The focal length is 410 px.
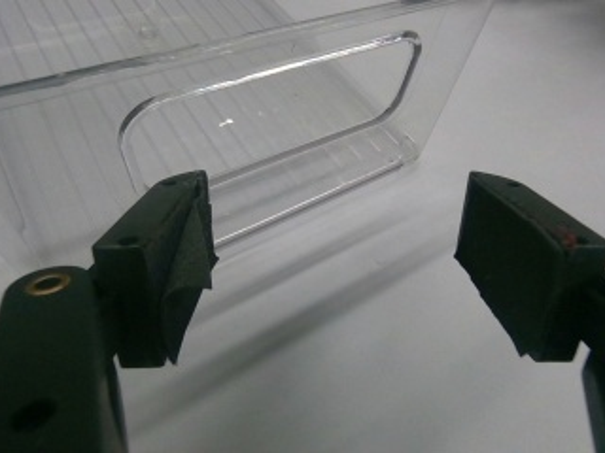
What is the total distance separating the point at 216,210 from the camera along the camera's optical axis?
6.10 inches

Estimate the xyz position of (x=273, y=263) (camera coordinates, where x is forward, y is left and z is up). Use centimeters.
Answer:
(14.7, 1.0, -1.3)

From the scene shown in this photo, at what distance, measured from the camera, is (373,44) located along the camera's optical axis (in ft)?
0.352

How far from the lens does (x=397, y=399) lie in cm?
12.5

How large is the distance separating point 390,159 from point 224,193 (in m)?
0.075

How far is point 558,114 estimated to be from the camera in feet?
0.713

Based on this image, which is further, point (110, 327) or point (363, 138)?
point (363, 138)

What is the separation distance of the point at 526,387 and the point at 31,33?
26.0 centimetres

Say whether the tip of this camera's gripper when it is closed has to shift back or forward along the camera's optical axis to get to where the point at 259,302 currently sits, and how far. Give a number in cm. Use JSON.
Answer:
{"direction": "forward", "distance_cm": 3.1}

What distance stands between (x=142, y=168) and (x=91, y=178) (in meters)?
0.072

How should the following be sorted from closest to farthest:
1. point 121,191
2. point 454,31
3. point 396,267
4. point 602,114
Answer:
point 121,191 → point 454,31 → point 396,267 → point 602,114

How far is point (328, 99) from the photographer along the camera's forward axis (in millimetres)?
199

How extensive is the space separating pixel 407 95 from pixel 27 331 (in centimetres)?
12.2

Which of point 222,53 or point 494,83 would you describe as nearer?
point 222,53

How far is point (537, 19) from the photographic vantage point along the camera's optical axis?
27.5 centimetres

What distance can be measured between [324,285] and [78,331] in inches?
3.62

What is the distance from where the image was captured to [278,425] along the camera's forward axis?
0.387 ft

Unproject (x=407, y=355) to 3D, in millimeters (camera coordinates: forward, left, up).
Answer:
(134, -35, -43)

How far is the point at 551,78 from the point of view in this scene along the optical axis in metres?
0.236

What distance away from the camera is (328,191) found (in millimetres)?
167

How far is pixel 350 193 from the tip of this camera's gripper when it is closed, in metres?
0.062

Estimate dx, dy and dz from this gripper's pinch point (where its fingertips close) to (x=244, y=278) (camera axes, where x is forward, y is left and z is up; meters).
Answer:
(0.035, 0.029, -0.022)

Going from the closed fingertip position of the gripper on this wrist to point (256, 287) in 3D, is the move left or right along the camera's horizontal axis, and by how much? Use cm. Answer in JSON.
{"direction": "left", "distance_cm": 2.5}

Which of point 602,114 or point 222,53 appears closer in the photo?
point 222,53

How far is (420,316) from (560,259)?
0.253 feet

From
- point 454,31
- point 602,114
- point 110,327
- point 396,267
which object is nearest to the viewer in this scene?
point 110,327

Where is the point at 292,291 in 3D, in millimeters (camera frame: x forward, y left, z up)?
(142, 3, -22)
